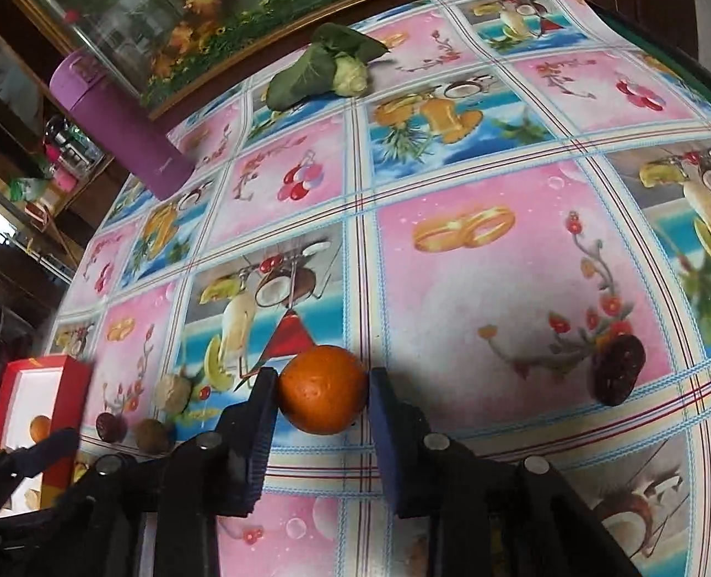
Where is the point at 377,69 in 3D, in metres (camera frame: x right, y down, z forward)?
(0.031, -0.242, 0.318)

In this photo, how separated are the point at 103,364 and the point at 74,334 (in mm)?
126

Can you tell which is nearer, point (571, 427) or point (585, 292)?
point (571, 427)

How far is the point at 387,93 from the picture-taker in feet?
0.914

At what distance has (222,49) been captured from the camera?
94.7 cm

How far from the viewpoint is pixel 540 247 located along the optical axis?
14.3cm

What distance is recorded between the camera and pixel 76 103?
0.232 meters

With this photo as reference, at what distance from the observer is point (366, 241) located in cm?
18.8

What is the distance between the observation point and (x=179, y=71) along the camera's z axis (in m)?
0.992

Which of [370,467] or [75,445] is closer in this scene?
[370,467]

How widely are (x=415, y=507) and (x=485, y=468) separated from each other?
0.020 m

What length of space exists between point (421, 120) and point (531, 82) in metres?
0.105

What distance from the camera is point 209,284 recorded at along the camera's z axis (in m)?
0.228

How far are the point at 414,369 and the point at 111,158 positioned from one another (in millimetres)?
1566

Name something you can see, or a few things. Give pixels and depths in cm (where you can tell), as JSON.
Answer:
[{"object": "orange", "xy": [323, 396], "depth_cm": 10.5}, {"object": "date", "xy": [617, 371]}, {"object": "counter", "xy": [490, 283], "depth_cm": 14.5}]

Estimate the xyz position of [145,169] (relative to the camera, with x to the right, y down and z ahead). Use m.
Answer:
(-0.247, -0.146, 0.332)

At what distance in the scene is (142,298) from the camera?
0.867ft

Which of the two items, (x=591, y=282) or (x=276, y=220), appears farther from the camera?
(x=276, y=220)
